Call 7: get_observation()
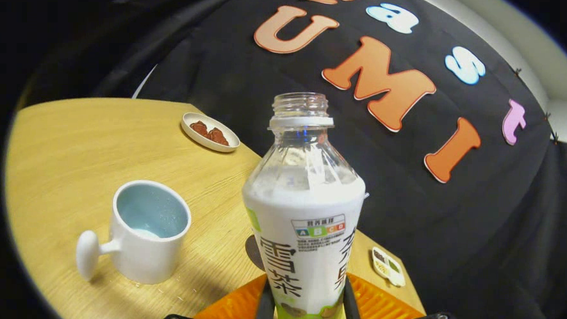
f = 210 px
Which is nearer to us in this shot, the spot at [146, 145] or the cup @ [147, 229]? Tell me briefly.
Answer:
Going with the cup @ [147, 229].
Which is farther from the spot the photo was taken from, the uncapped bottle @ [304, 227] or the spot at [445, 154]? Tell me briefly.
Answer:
the spot at [445, 154]
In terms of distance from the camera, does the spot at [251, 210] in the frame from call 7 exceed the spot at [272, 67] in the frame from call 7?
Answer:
No.
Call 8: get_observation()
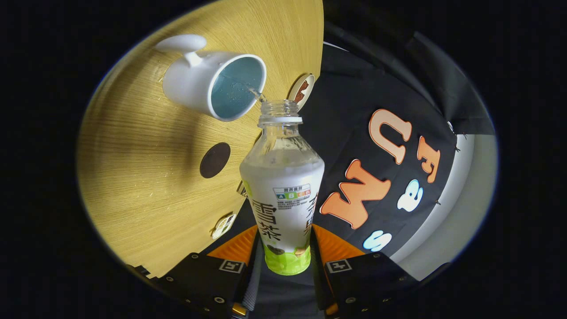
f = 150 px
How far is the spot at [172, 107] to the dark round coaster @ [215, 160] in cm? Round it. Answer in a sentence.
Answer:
The distance is about 22 cm.
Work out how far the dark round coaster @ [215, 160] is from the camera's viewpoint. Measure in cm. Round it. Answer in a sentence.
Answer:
I'd say 35 cm.
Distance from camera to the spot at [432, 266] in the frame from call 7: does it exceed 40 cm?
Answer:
Yes.
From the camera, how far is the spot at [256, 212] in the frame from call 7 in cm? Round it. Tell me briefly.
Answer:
Around 8 cm.
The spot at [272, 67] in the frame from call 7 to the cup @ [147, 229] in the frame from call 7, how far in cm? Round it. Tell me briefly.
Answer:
About 76 cm, straight-line.
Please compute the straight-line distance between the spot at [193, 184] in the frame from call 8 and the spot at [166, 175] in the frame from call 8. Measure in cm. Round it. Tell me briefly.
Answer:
About 11 cm.
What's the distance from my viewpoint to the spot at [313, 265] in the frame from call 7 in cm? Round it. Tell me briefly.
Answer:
Somewhere near 8 cm.
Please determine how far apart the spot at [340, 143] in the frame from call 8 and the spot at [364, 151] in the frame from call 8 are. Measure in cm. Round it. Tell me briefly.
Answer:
~14 cm
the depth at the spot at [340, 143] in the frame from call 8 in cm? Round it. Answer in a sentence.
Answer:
The spot at [340, 143] in the frame from call 8 sits about 71 cm away.
